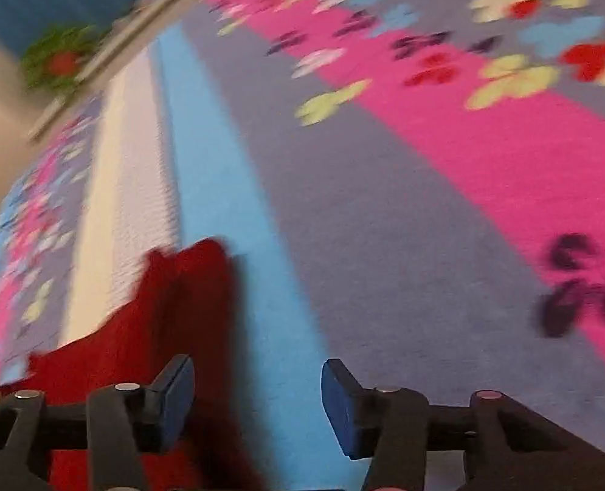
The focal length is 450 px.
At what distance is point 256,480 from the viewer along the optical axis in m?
0.234

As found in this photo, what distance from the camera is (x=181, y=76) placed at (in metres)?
0.853

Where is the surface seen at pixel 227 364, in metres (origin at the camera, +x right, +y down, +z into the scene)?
(-0.050, 0.081, 0.300)

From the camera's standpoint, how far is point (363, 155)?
0.359 m

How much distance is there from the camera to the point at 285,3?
0.763 m

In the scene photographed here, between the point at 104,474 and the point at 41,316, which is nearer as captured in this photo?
the point at 104,474

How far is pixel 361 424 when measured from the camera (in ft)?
0.288

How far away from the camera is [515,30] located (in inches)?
13.71

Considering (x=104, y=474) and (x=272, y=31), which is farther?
(x=272, y=31)

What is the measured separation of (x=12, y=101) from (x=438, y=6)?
6.843 ft

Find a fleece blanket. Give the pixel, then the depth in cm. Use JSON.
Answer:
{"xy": [473, 192], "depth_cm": 27.3}

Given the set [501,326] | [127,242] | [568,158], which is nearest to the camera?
[501,326]

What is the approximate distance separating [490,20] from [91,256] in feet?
1.844

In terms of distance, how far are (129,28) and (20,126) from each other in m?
0.681

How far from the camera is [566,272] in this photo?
0.206m

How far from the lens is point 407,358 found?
23.2 centimetres

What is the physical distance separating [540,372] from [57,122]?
2.110m

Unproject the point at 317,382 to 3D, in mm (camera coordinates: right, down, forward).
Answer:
(9, 79, 255)
